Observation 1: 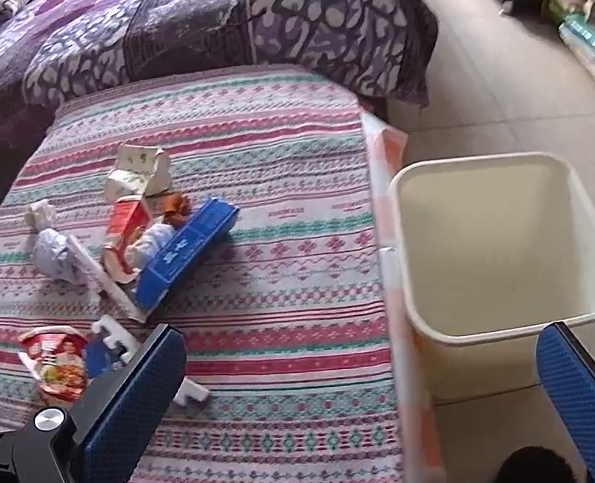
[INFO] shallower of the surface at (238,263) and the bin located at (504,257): the surface at (238,263)
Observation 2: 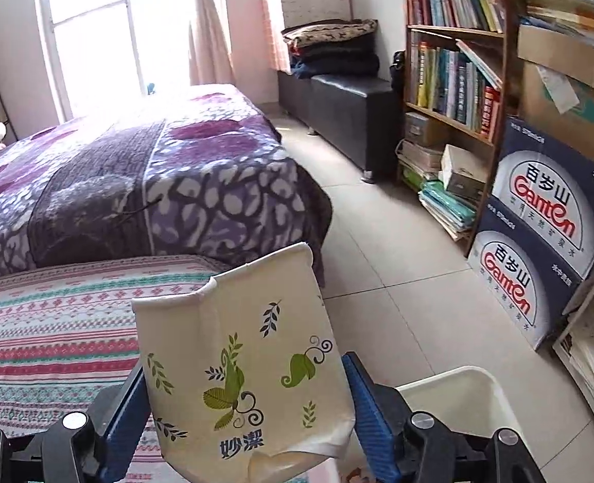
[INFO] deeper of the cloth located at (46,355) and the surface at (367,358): the surface at (367,358)
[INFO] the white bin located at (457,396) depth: 320 mm
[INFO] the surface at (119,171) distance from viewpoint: 554 mm
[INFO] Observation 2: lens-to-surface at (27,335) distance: 312 mm
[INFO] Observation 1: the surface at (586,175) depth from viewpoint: 722 mm
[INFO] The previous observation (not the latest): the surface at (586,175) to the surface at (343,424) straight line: 731 mm
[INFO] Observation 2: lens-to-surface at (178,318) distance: 91 mm
